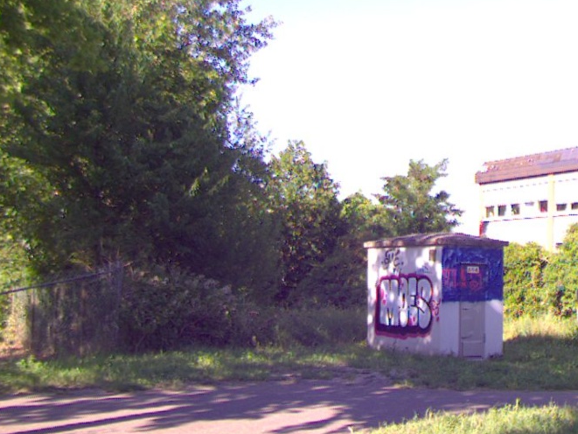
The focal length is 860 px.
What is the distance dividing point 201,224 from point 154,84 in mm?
3392

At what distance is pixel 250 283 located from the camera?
22.0 meters

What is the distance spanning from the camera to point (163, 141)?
20.7m

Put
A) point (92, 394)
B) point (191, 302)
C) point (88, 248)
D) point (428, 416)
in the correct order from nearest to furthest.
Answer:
point (428, 416) → point (92, 394) → point (191, 302) → point (88, 248)

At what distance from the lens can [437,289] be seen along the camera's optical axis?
1725 cm

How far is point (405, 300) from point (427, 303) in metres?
0.83

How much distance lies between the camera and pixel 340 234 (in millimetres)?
55037

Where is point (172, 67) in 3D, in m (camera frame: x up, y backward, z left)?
(4.05, -25.42, 3.22)

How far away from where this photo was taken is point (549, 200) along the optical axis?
46.5 metres

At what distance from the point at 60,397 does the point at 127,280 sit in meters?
8.39

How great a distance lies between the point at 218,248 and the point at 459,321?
715cm

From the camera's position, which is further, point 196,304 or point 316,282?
point 316,282

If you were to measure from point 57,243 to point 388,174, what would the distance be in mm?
29563

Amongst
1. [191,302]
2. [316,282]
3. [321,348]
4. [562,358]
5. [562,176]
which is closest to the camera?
[562,358]

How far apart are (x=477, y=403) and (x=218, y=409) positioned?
9.59 ft

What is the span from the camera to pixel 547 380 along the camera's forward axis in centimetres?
1190

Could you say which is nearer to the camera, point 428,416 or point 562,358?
point 428,416

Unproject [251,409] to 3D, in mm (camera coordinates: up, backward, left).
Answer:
(-2005, -9358, 388)

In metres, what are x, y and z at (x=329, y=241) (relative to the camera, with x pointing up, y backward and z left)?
(-1.59, -56.84, -2.75)

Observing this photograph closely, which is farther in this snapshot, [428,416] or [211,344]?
[211,344]

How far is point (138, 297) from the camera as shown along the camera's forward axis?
18.6m

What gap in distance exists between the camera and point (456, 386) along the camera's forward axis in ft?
37.4

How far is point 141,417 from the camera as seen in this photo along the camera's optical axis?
9078mm
